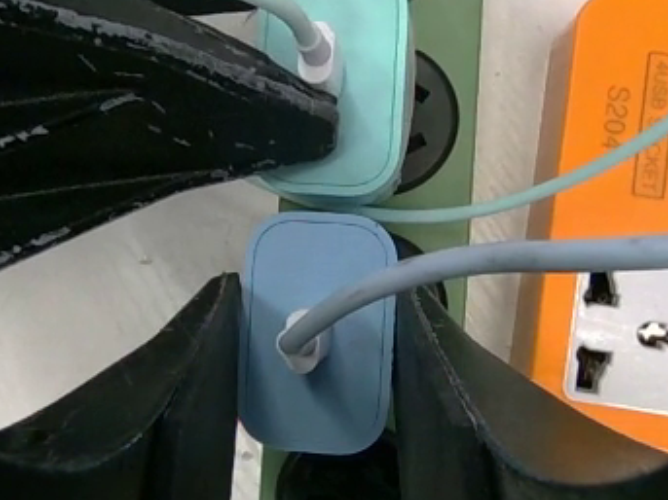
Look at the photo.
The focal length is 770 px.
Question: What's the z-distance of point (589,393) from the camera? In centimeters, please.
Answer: Around 17.3 cm.

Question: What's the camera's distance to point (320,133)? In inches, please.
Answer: Roughly 4.9 in.

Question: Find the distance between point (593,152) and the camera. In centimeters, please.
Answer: Around 17.2 cm.

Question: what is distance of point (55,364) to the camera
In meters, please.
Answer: Estimated at 0.216 m.

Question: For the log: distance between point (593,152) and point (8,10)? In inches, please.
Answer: Somewhere around 5.1 in.

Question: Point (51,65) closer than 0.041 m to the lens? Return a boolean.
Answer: False

